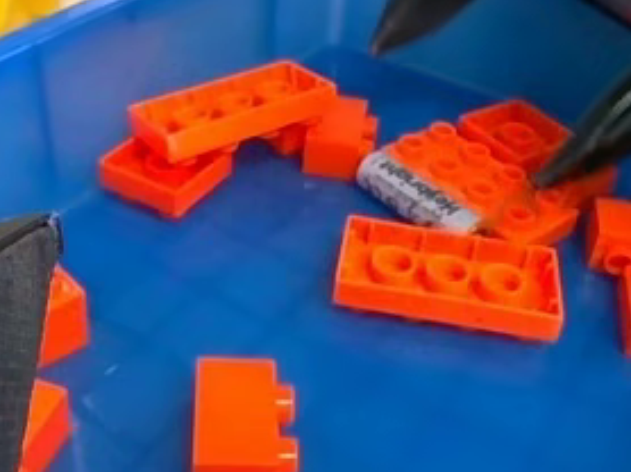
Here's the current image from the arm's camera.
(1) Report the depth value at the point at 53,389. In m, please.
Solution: 0.198 m
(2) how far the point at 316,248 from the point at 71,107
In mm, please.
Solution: 85 mm
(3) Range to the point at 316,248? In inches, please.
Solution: 10.8 in
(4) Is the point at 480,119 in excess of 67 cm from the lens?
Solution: No
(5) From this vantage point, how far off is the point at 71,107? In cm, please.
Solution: 26.3 cm
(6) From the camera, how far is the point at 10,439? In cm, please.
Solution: 8.5 cm
